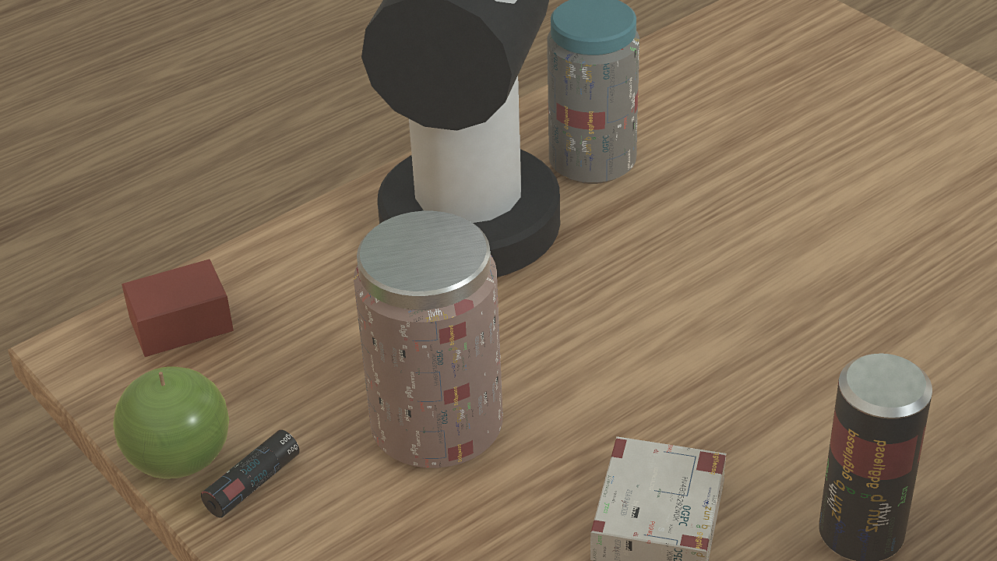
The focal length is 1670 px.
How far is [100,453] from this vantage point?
1125 mm

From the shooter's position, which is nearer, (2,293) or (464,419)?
(464,419)

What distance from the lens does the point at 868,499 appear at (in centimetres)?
98.9

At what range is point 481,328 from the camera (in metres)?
1.04

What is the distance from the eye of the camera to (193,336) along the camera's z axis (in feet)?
3.94

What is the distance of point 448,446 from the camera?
1.08m

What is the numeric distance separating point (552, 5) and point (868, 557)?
6.750 ft

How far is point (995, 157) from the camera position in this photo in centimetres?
134.4

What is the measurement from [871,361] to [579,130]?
39.2 cm

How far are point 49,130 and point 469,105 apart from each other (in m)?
1.73

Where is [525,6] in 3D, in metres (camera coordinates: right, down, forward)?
(0.019, -0.189, 1.154)

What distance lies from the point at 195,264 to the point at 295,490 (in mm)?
213

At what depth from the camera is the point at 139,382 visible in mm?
1079

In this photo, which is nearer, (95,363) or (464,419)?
(464,419)

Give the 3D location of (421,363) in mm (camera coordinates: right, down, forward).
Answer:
(-48, 51, 1034)

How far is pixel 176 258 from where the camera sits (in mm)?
2457

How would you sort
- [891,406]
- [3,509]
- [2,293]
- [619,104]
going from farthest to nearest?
1. [2,293]
2. [3,509]
3. [619,104]
4. [891,406]
